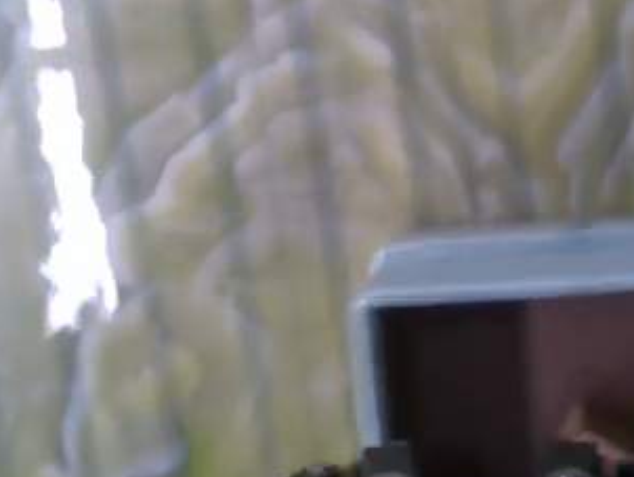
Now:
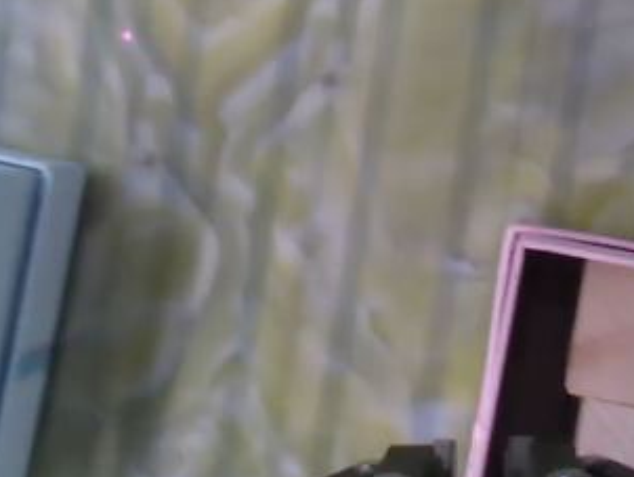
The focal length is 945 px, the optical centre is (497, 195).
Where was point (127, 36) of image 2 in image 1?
[443, 108]
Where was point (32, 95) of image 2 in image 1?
[364, 192]
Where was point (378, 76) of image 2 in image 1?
out of view
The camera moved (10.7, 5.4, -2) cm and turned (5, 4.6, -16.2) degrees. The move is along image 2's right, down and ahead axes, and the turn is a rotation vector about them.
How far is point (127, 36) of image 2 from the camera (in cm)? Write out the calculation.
In image 1: (443, 108)
Lens distortion: small
With the camera's turn undone = (443, 108) rotated by (-5, -4.6, 16.2) degrees = (383, 167)
Shift in x = 383 - 127 = 256 px
Pixels from centre = 383 - 497 = -114 px
Depth = (focal length × move right - pixels from centre × move ahead) / shift = (945 × 10.7 - (-114) × (-2)) / 256 = (10111.5 - 228) / 256 = 9883.5 / 256 = 38.6 cm
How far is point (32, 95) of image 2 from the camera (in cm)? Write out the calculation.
In image 1: (364, 192)
Lens distortion: small
With the camera's turn undone = (364, 192) rotated by (-5, -4.6, 16.2) degrees = (281, 226)
Shift in x = 281 - 32 = 249 px
Pixels from centre = 281 - 497 = -216 px
Depth = (focal length × move right - pixels from centre × move ahead) / shift = (945 × 10.7 - (-216) × (-2)) / 249 = (10111.5 - 432) / 249 = 9679.5 / 249 = 38.9 cm
